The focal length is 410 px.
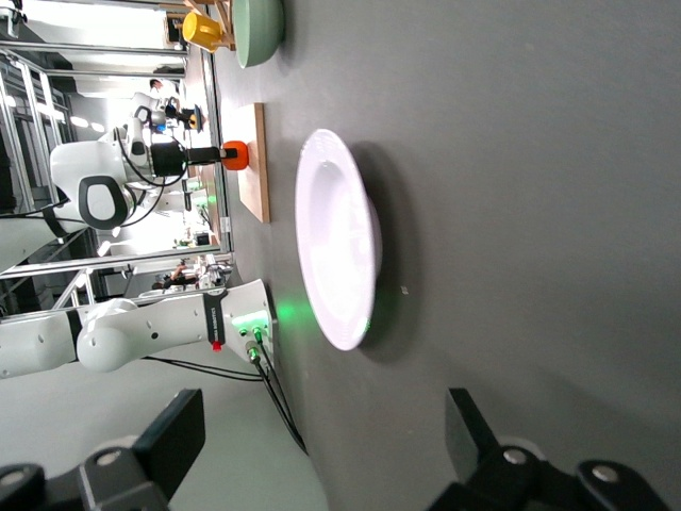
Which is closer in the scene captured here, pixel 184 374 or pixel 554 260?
pixel 554 260

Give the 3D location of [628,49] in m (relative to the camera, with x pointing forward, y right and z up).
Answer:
(0.159, 0.111, 0.081)

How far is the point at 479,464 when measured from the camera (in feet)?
0.36

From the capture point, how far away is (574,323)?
19.6 cm

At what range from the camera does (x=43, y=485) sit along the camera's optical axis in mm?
101

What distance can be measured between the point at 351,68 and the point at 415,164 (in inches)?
5.85

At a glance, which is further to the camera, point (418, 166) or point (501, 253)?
point (418, 166)

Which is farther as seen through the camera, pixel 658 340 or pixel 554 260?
pixel 554 260

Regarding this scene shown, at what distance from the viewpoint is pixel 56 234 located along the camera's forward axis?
75.7 cm

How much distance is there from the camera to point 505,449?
0.11 meters

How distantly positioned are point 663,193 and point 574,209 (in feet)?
0.13

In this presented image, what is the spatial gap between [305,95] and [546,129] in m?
0.40

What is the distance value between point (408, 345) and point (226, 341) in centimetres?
69.0

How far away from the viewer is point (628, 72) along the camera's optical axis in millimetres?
160

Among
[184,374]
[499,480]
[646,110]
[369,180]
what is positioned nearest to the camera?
[499,480]

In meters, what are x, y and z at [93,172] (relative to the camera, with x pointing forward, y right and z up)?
(0.715, -0.439, 0.147)

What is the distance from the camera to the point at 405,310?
35.0 centimetres

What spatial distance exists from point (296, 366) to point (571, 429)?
0.62 m

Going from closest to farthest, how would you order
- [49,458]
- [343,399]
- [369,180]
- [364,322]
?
[364,322], [369,180], [343,399], [49,458]

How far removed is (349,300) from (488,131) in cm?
22.6

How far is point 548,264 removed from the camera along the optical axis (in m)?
0.21

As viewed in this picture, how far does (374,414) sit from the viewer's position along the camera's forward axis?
445 millimetres

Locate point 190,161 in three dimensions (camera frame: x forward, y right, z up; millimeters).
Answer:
(860, -320, 201)
